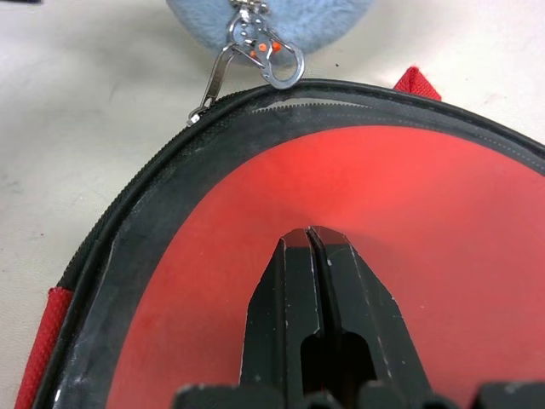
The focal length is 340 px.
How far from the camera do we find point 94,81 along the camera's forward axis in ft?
0.53

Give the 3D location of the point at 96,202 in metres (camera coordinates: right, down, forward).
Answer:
(-0.068, -0.001, 0.132)

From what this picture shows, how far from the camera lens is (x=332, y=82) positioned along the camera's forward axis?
12.5cm

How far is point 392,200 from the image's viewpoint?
109mm

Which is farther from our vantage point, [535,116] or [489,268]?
[535,116]

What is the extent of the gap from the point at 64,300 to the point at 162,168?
0.05 metres

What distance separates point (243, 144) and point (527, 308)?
9.9 centimetres

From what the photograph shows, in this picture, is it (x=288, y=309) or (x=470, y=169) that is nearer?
(x=288, y=309)

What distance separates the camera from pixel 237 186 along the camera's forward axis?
111 millimetres

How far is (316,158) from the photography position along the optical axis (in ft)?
0.38

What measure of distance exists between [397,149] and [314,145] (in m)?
0.03

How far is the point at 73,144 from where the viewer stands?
145mm

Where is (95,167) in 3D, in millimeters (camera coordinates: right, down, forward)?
(-72, -15, 139)

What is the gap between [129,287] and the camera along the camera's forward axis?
9.6 cm

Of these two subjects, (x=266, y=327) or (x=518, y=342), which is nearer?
(x=266, y=327)

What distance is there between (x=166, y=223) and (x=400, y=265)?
0.07 meters

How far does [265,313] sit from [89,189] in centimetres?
10.3

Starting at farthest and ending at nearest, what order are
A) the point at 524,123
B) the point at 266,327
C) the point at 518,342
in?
the point at 524,123
the point at 518,342
the point at 266,327

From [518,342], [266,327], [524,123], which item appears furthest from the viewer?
[524,123]

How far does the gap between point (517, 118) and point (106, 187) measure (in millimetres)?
169

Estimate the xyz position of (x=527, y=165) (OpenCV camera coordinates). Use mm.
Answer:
(90, -13, 115)

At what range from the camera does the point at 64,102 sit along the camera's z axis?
15.6 centimetres

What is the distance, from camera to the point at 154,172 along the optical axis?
110 mm
